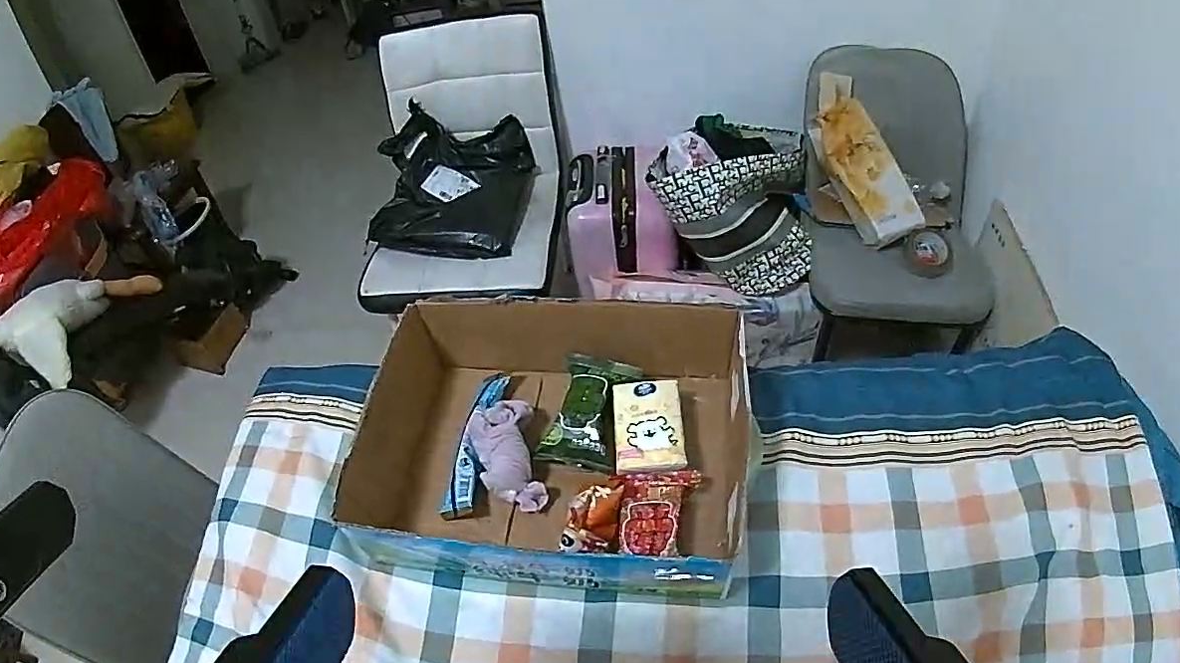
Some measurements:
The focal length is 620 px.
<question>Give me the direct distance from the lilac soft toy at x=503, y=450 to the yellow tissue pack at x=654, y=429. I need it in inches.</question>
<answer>5.6 inches</answer>
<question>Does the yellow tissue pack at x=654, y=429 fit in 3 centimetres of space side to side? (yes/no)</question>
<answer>no</answer>
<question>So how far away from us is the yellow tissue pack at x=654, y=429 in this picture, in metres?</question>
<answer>0.563 metres</answer>
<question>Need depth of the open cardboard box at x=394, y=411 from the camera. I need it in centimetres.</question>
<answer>59.0 centimetres</answer>
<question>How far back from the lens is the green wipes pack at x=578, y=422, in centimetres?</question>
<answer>58.6 centimetres</answer>
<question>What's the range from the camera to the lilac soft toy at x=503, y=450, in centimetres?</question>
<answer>57.7 centimetres</answer>
